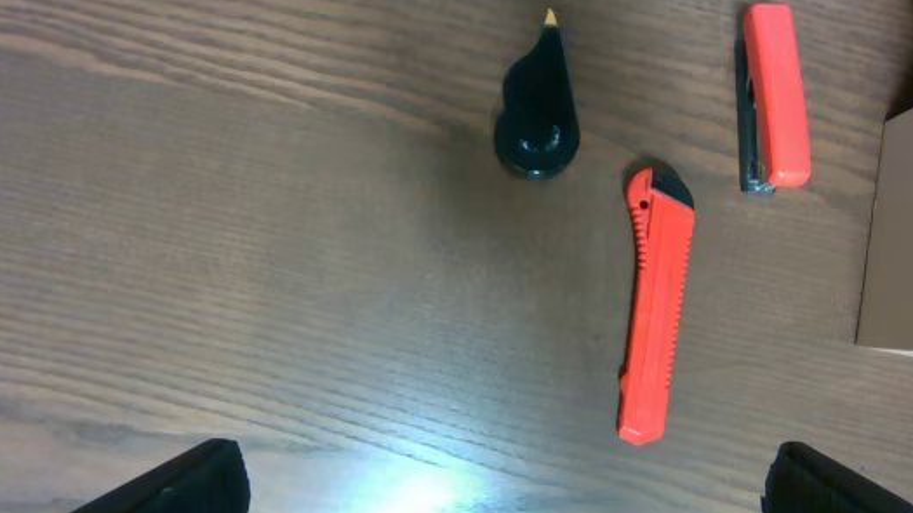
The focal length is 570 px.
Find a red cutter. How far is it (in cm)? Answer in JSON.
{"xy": [658, 195], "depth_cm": 30.7}
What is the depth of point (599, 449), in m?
0.310
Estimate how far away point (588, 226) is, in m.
0.320
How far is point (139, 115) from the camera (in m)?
0.316
